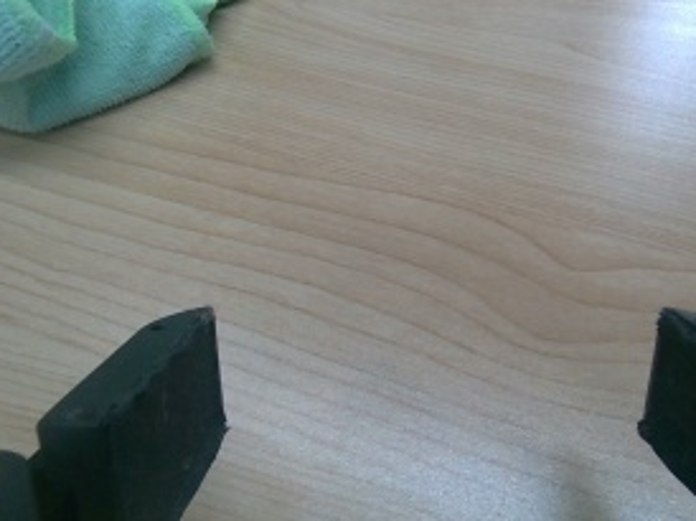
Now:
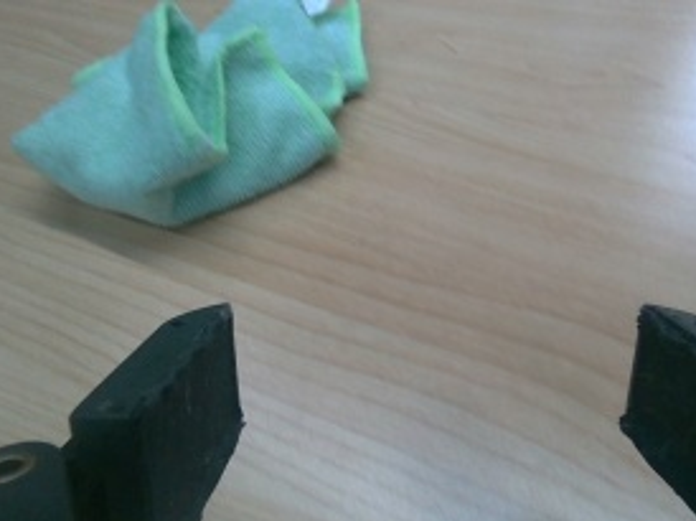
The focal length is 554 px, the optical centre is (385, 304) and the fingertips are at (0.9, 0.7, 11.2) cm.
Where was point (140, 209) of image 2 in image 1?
out of view
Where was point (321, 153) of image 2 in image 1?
[192, 54]
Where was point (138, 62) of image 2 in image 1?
out of view
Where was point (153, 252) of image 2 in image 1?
[13, 161]
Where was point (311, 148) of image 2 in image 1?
[179, 47]
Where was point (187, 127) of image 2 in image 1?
[20, 11]
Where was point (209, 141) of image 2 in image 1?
[49, 26]
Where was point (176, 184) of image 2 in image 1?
[24, 81]
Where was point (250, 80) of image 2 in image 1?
out of view
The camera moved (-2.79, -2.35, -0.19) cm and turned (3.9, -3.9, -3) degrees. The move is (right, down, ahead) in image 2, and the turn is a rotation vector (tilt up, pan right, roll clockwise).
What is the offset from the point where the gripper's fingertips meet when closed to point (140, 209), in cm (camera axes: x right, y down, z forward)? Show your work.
In image 1: out of view, so can't triangulate
Depth ≈ 19.7 cm
Right of the camera = (x - centre x) × depth / focal length = (140 - 385) × 19.7 / 554 = -8.7 cm
Down from the camera = (y - centre y) × depth / focal length = (209 - 304) × 19.7 / 554 = -3.4 cm
Offset = (right, down, depth) - fingertips = (-8.7, -3.4, 19.7) - (0.9, 0.7, 11.2) = (-9.6, -4.1, 8.5) cm
If I closed now, would that point be between the fingertips? no
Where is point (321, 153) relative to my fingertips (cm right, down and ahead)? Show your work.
In image 1: (192, 54)
Lens distortion: small
Without the rotation = (192, 54) rotated by (-3.9, 3.9, 3) degrees = (250, 94)
Parallax in x = 250 - 321 = -71 px
Pixels from centre = 250 - 385 = -135 px
Depth = (focal length × move right - pixels from centre × move ahead) / parallax = (554 × (-2.79) - (-135) × (-0.19)) / (-71) = (-1545.66 - 25.65) / (-71) = -1571.31 / (-71) = 22.1 cm
Right of the camera = (x - centre x) × depth / focal length = (321 - 385) × 22.1 / 554 = -2.6 cm
Down from the camera = (y - centre y) × depth / focal length = (153 - 304) × 22.1 / 554 = -6.0 cm
Offset = (right, down, depth) - fingertips = (-2.6, -6.0, 22.1) - (0.9, 0.7, 11.2) = (-3.5, -6.7, 10.9) cm
If I closed now, would that point be between the fingertips? no
